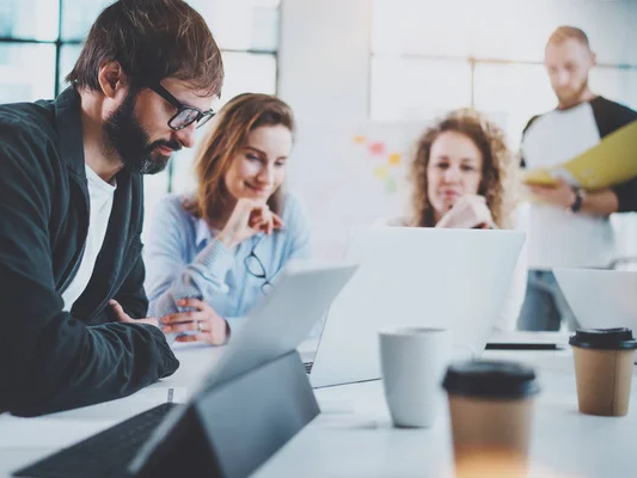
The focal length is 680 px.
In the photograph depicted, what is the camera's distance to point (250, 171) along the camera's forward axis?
251 centimetres

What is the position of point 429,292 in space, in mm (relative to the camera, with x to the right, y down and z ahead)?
(171, 82, 1054)

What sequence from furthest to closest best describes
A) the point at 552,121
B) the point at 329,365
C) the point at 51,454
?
the point at 552,121, the point at 329,365, the point at 51,454

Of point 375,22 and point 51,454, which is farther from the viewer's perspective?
point 375,22

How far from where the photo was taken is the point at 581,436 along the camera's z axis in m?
0.80

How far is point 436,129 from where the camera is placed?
9.98ft

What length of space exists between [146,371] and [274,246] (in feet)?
4.91

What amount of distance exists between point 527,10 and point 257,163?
280 cm

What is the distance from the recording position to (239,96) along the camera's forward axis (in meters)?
2.56

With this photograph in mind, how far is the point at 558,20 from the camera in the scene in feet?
14.8

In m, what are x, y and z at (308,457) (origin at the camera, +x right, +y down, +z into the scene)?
(-0.01, 0.23, 0.70)

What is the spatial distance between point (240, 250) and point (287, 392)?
1.72 metres

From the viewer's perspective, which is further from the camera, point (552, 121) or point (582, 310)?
point (552, 121)

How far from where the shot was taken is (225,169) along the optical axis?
2.53 meters

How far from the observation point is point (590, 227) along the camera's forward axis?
12.5 feet

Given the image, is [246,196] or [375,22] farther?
[375,22]

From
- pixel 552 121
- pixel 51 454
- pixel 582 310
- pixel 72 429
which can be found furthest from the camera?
pixel 552 121

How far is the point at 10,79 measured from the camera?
4.06m

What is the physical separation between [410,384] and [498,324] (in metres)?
1.46

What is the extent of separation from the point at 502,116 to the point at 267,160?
2119 millimetres

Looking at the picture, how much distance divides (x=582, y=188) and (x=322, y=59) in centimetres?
168

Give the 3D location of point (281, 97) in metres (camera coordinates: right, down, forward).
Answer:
(-0.22, -0.85, 4.10)

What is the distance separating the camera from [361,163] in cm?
395
